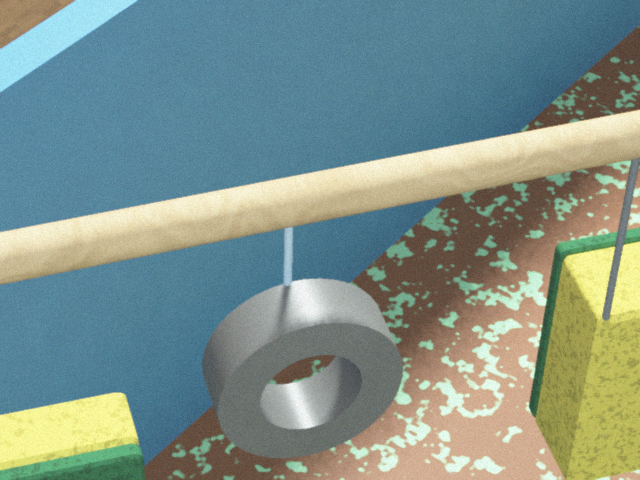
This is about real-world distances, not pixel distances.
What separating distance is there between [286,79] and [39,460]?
41.3cm

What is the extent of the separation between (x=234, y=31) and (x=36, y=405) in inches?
7.87

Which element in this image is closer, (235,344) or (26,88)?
(235,344)

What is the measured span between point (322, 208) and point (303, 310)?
3.5 cm

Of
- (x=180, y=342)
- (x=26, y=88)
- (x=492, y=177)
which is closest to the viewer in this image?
(x=492, y=177)

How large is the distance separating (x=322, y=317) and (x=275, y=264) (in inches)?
18.21

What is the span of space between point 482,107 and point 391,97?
0.123 metres

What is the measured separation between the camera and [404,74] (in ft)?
3.318

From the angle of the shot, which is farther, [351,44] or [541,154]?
[351,44]

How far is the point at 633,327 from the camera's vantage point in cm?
60.0

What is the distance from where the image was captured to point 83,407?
54.0cm

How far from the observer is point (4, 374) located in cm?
82.2

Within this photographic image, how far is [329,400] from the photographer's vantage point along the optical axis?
1.838 feet

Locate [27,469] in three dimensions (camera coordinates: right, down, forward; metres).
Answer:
(-0.084, 0.066, 0.522)

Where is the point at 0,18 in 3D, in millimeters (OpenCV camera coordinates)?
(-499, -346, 2824)

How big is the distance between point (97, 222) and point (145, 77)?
1.040 feet

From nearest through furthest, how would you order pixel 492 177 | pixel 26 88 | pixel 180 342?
1. pixel 492 177
2. pixel 26 88
3. pixel 180 342

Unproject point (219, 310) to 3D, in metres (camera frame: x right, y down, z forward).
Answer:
(-0.053, 0.037, 0.960)

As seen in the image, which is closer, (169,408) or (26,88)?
(26,88)

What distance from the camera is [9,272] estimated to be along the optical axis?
49.0cm

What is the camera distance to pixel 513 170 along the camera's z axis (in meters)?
0.525

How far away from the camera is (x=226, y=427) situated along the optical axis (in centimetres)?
54.3

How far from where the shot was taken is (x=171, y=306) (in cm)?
91.7
